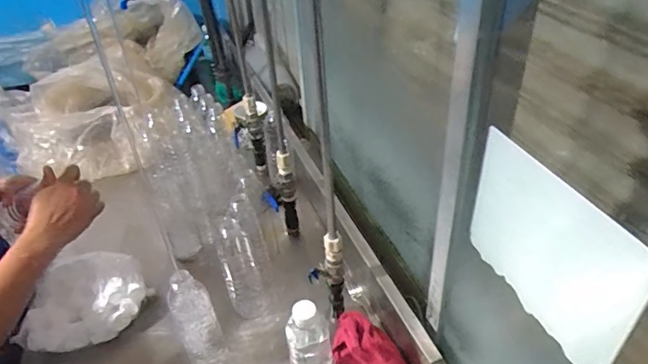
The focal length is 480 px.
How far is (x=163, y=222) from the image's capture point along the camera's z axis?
1.116 m

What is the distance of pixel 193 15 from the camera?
1.462m

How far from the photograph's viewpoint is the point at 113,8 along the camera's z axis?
1.315m

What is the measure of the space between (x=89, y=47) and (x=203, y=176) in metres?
0.576

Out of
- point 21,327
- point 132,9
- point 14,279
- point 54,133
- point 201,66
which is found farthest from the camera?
point 201,66

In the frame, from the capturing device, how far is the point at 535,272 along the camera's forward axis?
1.640 ft

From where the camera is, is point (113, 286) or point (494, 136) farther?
point (113, 286)

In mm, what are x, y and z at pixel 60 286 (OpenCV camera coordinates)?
(-454, 180, 830)

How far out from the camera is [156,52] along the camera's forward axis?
1469 mm

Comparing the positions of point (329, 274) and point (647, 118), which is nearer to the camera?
point (647, 118)

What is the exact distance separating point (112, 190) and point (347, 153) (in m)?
0.592

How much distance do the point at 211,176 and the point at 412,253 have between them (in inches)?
18.70

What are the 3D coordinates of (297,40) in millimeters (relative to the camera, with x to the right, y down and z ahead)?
(-69, -375, 1279)

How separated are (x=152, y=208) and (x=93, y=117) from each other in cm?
27.4

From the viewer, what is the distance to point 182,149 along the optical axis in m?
1.001

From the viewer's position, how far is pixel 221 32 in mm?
1438

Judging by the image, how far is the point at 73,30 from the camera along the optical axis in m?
1.200

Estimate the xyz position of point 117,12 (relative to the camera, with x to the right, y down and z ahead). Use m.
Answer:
(-0.566, -0.464, 1.315)

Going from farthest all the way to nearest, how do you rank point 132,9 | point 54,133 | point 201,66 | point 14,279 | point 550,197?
point 201,66 > point 132,9 > point 54,133 > point 14,279 > point 550,197

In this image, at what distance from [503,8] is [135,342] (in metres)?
0.766

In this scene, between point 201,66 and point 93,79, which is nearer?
point 93,79

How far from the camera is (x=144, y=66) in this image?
151.1 cm

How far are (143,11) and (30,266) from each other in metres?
0.986
